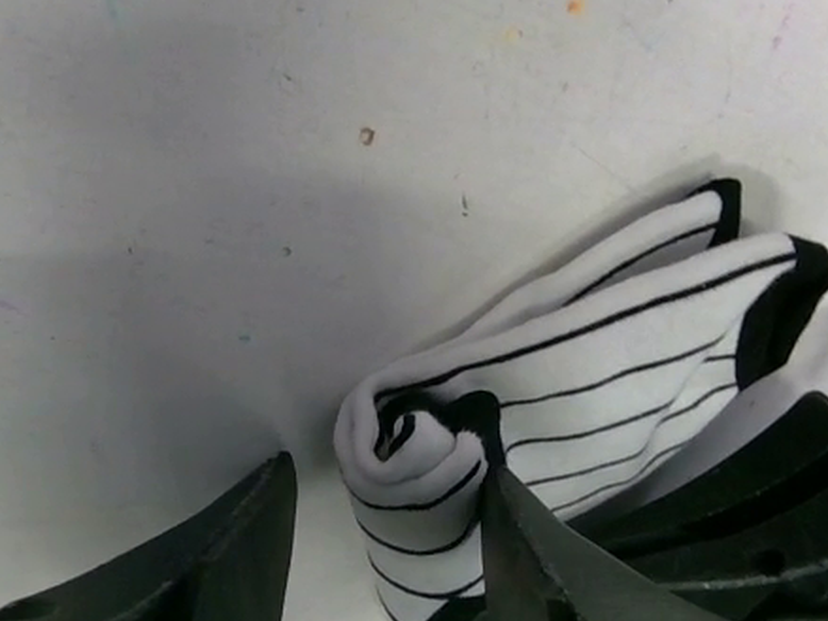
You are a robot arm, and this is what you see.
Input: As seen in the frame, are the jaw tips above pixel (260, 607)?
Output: Yes.
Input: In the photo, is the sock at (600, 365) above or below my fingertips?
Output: The sock at (600, 365) appears above the fingertips in the photo.
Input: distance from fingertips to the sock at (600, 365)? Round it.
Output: About 5 cm from the sock.
